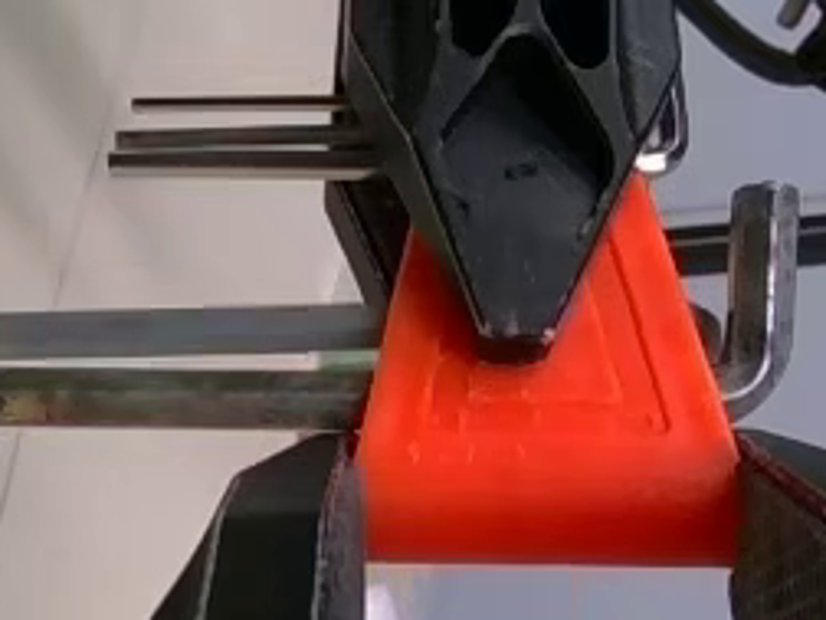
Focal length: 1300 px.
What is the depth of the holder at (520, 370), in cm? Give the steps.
Physical size ≈ 2.5 cm
Opposite edges: (378, 370), (712, 370)
Apparent size = 712 - 378 = 334 px
Distance = focal length · physical size / apparent size = 1300 · 2.5 / 334 = 9.7 cm
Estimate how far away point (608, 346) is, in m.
0.10
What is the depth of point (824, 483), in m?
0.08
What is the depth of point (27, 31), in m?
0.28
